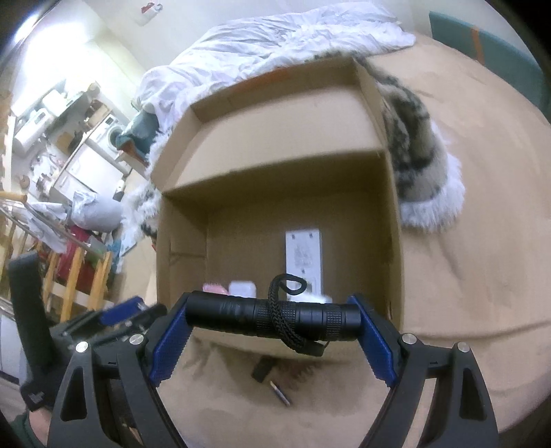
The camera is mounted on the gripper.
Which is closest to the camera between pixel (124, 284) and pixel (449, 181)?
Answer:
pixel (449, 181)
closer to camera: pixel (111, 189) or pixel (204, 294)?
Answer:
pixel (204, 294)
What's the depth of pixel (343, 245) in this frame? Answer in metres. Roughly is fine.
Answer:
0.26
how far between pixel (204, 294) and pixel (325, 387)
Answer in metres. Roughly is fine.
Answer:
0.21
